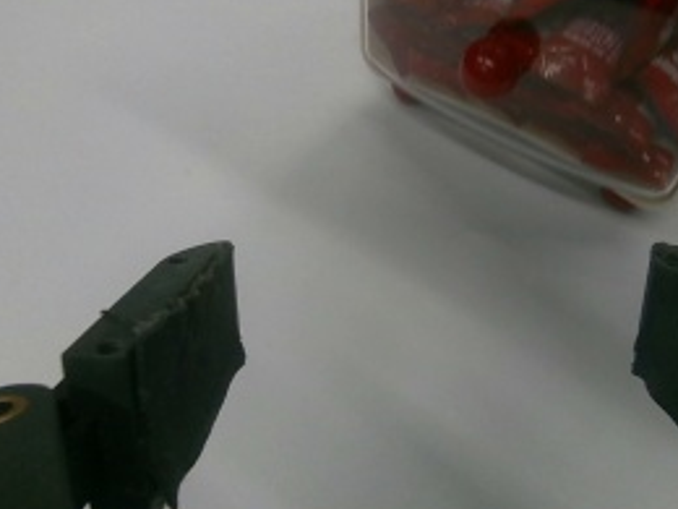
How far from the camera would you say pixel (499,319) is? Estimated at 17.3 cm.
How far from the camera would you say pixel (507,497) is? Estimated at 14.4 cm.
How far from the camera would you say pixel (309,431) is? Estimated at 15.7 cm.
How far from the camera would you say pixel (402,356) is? Estimated at 16.8 cm.
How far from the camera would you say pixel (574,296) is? Estimated at 17.6 cm.
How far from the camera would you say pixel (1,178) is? Estimated at 21.7 cm.
